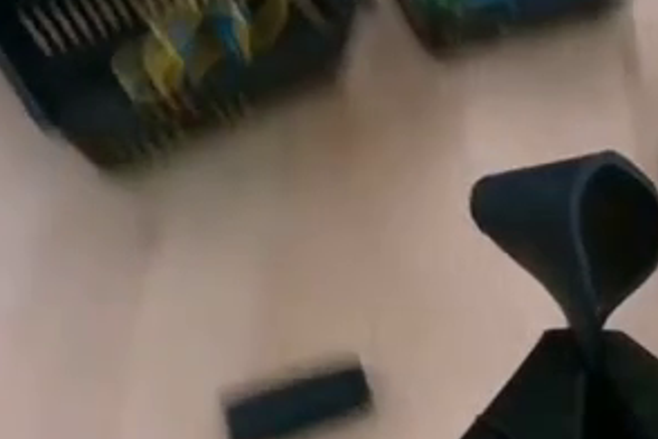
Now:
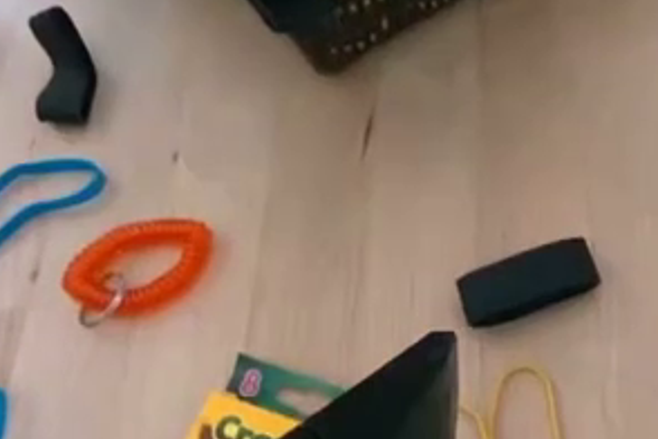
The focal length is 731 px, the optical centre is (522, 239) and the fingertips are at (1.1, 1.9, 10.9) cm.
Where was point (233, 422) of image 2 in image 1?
out of view
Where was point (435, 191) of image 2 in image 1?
[213, 301]
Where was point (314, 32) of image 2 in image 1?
[98, 134]
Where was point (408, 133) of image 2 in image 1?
[194, 239]
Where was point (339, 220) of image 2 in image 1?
[101, 332]
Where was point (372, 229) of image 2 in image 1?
[138, 340]
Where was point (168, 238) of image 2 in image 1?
out of view
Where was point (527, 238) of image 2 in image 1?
[304, 358]
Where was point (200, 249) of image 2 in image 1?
out of view
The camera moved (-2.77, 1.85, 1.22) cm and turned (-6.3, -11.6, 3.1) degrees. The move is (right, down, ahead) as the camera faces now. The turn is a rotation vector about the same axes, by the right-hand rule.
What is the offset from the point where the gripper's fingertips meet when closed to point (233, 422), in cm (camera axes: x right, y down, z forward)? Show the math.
Match in image 1: out of view, so can't triangulate
Estimated depth: about 26.9 cm
Right of the camera = (x - centre x) * depth / focal length = (233 - 522) * 26.9 / 731 = -10.6 cm
Down from the camera = (y - centre y) * depth / focal length = (422 - 239) * 26.9 / 731 = 6.7 cm
From the fingertips = (right, down, depth) - fingertips = (-10.6, 6.7, 26.9) - (1.1, 1.9, 10.9) = (-11.7, 4.8, 16.0) cm
Would closing now pinch that exact spot? no
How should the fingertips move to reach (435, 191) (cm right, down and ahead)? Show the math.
Match in image 1: (213, 301)
Lens distortion: small
Without the rotation = (213, 301) rotated by (6.3, 11.6, -3.1) degrees = (378, 231)
Shift in x = 378 - 435 = -57 px
Pixels from centre = 378 - 522 = -144 px
Depth = (focal length * move right - pixels from centre * move ahead) / shift = (731 * (-2.77) - (-144) * 1.22) / (-57) = (-2024.87 - (-175.68)) / (-57) = -1849.19 / (-57) = 32.4 cm
Right of the camera = (x - centre x) * depth / focal length = (435 - 522) * 32.4 / 731 = -3.9 cm
Down from the camera = (y - centre y) * depth / focal length = (191 - 239) * 32.4 / 731 = -2.1 cm
From the fingertips = (right, down, depth) - fingertips = (-3.9, -2.1, 32.4) - (1.1, 1.9, 10.9) = (-5.0, -4.0, 21.5) cm
Would closing now pinch that exact spot? no
